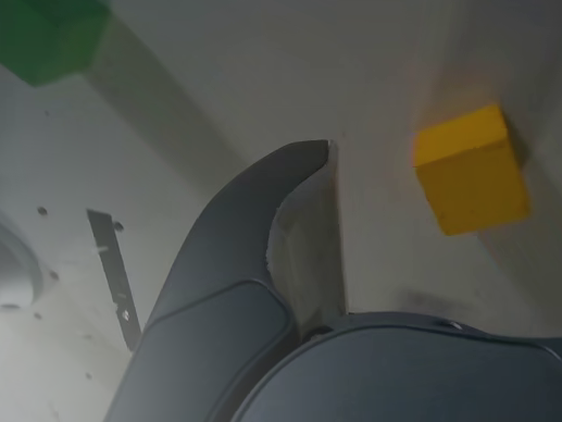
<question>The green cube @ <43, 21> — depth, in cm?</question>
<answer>19.3 centimeters</answer>
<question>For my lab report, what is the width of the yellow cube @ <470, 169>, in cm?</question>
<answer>4.1 centimeters</answer>
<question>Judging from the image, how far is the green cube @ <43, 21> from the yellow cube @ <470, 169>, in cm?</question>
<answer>20.3 centimeters</answer>
